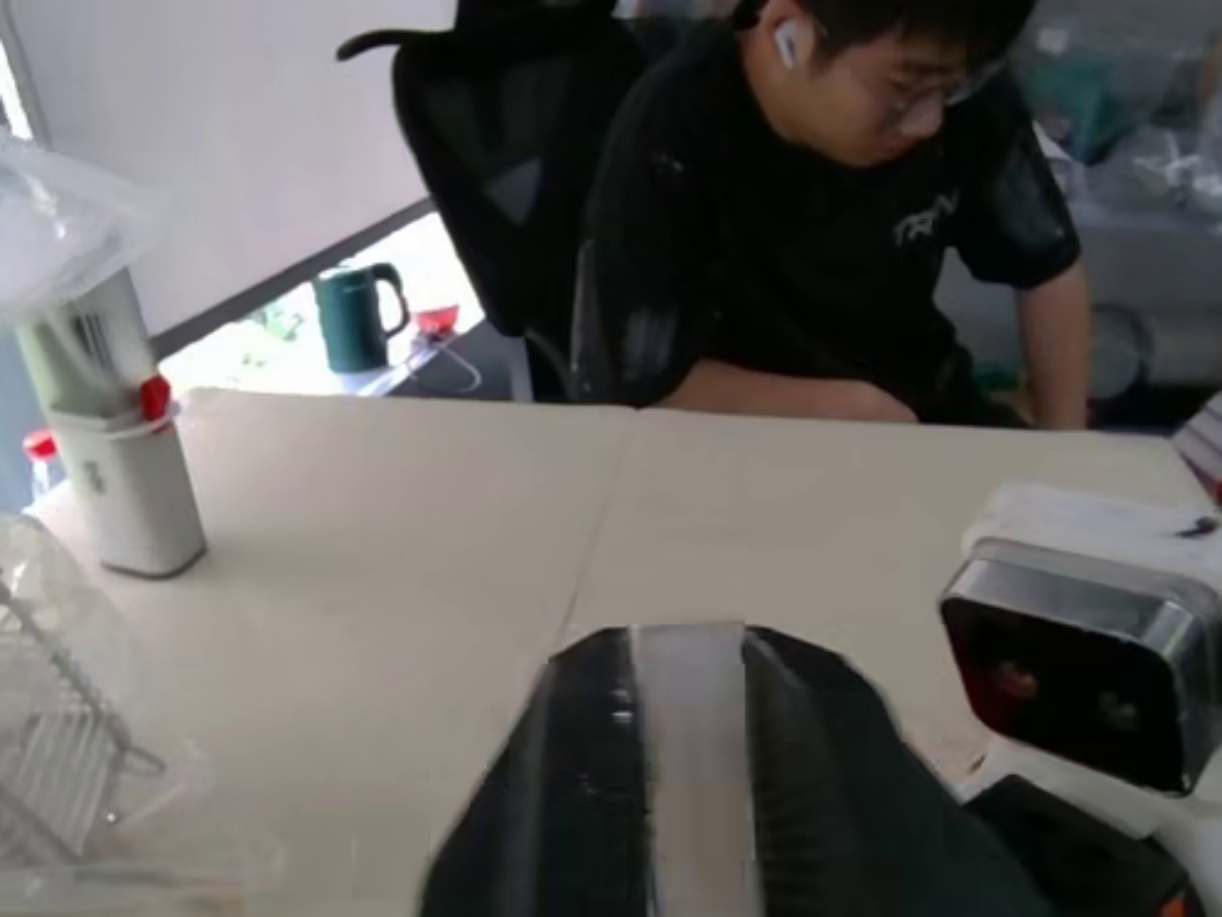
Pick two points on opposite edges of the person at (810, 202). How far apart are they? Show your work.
True span ≈ 48.0 cm
Edge pixels: (590, 193), (1067, 213)
Span in the image = √((1067 - 590)² + (213 - 193)²) = 477 px
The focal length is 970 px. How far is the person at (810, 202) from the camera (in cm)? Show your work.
Distance from the camera = focal length · true span / span in the image = 970 · 48.0 / 477 = 97.6 cm
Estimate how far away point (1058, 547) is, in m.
0.159
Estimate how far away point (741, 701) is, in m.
0.093
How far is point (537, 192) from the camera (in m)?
1.117
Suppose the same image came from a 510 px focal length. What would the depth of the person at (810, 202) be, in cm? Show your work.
Distance from the camera = focal length · true span / span in the image = 510 · 48.0 / 477 = 51.3 cm
